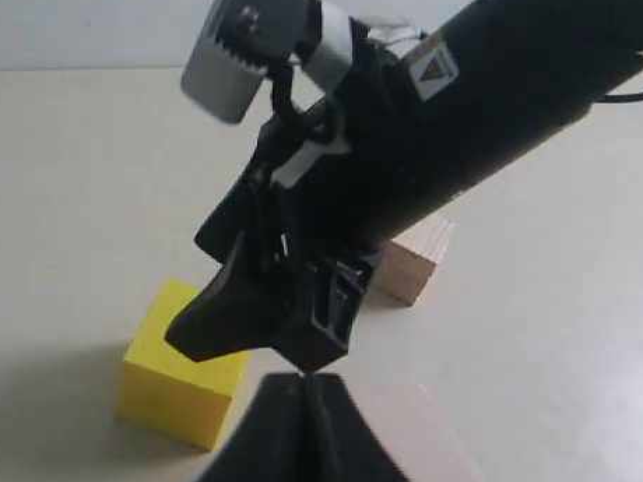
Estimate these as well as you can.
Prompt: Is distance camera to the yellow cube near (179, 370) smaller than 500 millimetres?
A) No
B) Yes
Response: B

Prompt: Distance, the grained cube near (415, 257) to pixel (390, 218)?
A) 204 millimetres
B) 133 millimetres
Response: A

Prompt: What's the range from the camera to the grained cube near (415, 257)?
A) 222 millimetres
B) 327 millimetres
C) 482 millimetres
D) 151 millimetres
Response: C

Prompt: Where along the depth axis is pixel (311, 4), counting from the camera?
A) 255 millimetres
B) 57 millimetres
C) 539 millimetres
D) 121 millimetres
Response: A

